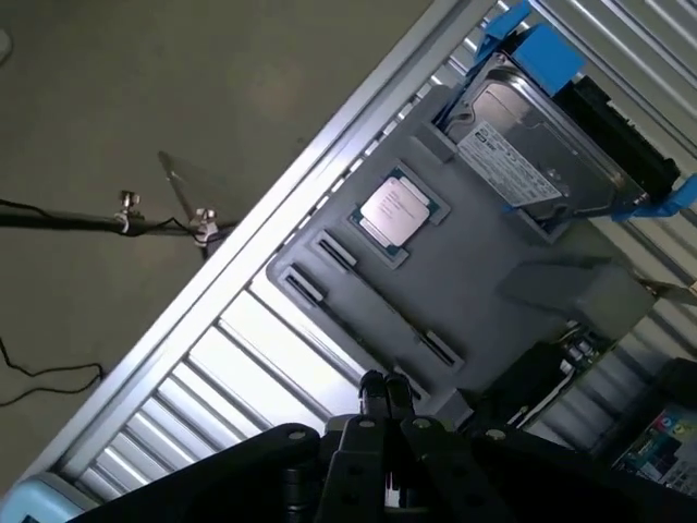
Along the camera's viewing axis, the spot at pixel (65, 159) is 1.216 meters out.
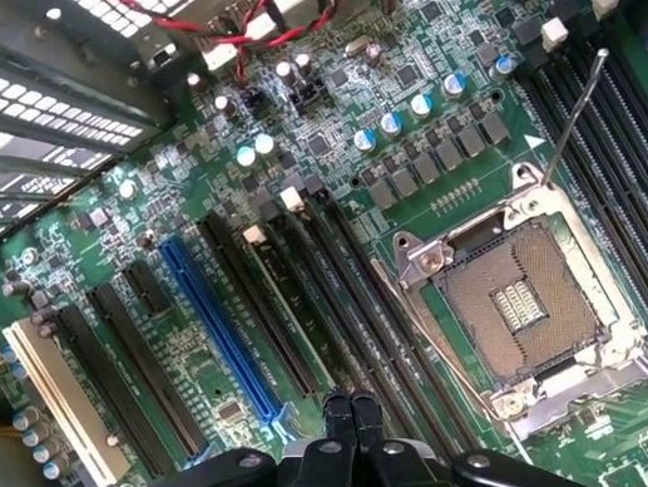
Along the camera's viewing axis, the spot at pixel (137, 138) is 0.211 meters out.
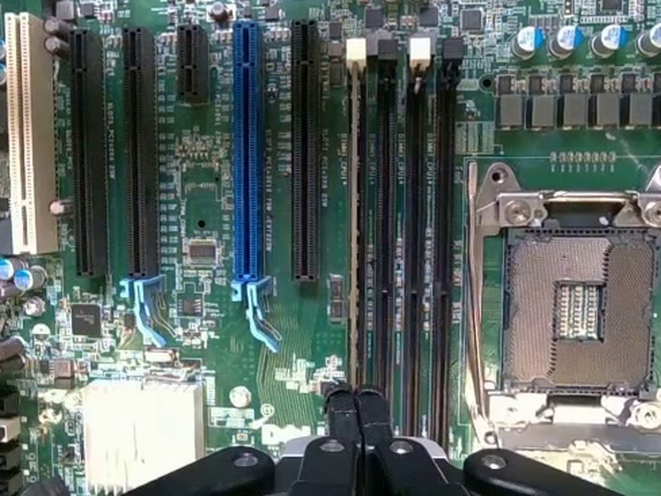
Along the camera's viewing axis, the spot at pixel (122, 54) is 0.195 meters out.
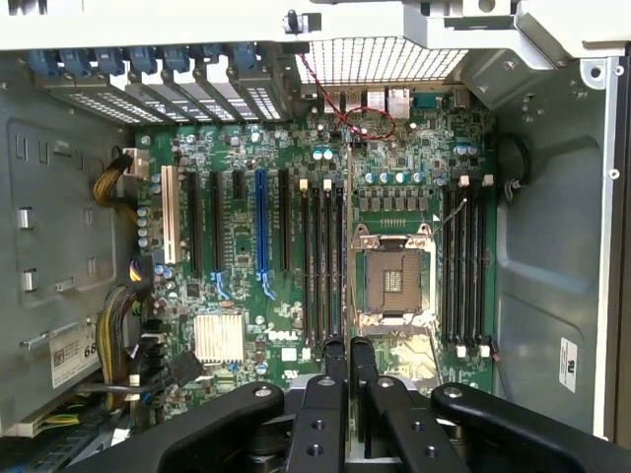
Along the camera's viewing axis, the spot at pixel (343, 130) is 0.343 meters out.
